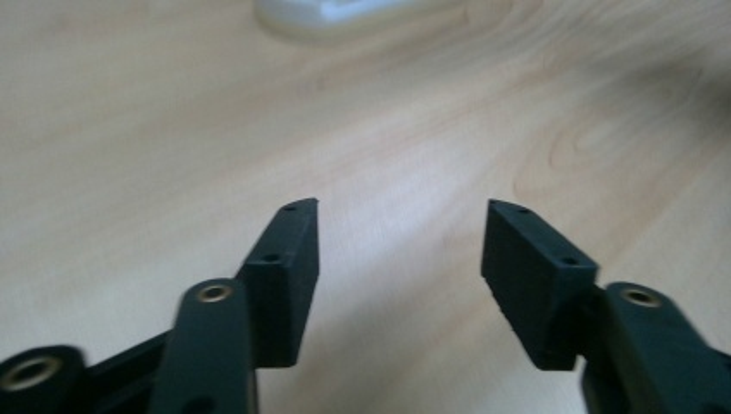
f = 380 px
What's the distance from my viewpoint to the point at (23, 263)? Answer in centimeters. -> 12.4
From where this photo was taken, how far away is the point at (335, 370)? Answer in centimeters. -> 11.6
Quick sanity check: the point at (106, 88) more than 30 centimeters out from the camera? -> No.
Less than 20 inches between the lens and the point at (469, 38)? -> Yes.
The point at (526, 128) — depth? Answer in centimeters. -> 19.6
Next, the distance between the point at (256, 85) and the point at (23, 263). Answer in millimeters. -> 120
